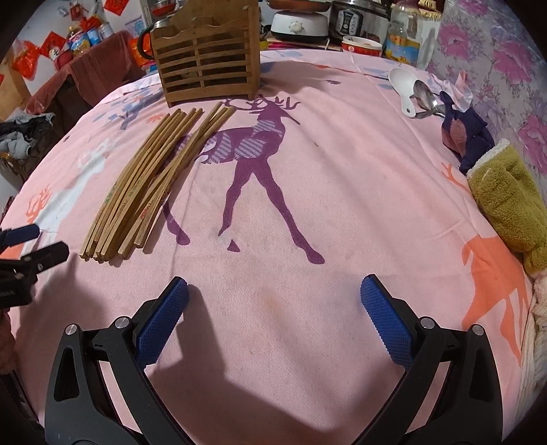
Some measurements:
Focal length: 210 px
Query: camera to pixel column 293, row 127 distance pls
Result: 193 mm.
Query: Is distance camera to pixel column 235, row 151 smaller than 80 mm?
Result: No.
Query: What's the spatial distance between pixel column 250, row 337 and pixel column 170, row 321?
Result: 40 mm.
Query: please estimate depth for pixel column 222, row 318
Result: 99 mm.
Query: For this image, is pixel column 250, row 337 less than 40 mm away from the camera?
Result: No.
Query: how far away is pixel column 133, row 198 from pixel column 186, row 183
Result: 47 mm.
